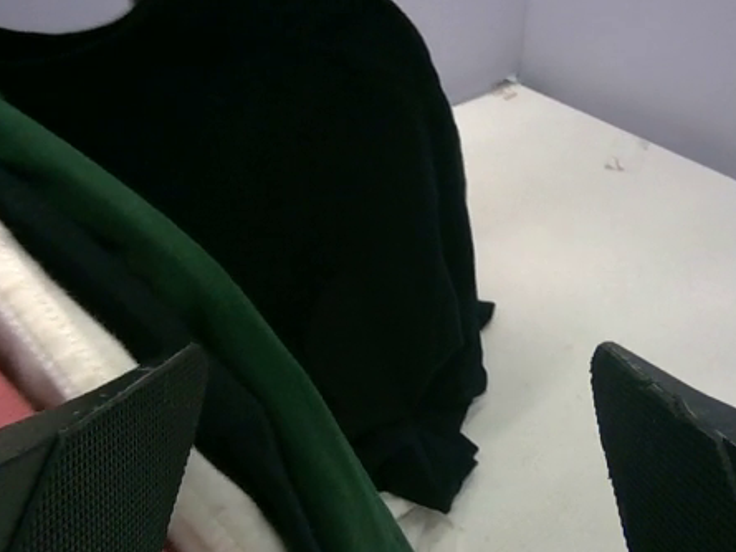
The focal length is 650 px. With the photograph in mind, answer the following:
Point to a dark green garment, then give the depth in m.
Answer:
(134, 228), 0.180 m

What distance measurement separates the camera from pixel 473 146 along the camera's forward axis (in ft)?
2.822

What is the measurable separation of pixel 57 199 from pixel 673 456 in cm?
16.5

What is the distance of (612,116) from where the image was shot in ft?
3.098

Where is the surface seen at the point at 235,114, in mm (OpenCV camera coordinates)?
(-71, -87, 354)

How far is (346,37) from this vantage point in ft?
1.070

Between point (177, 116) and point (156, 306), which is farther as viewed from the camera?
point (177, 116)

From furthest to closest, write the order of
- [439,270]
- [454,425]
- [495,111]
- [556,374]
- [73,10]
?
1. [495,111]
2. [73,10]
3. [556,374]
4. [454,425]
5. [439,270]

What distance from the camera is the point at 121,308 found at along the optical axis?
16.4 centimetres

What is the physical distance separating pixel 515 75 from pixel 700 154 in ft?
1.125

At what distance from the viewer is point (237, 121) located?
0.356 meters

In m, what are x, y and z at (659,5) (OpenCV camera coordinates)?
(0.386, -0.360, 0.823)

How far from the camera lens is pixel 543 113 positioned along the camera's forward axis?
3.078ft

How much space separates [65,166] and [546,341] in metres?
0.469

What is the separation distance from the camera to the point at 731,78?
778 mm

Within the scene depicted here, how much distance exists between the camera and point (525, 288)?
63.5 centimetres

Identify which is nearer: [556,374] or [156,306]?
[156,306]

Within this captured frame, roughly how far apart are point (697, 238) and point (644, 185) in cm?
11.4

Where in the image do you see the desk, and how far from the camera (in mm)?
(680, 261), 658 mm
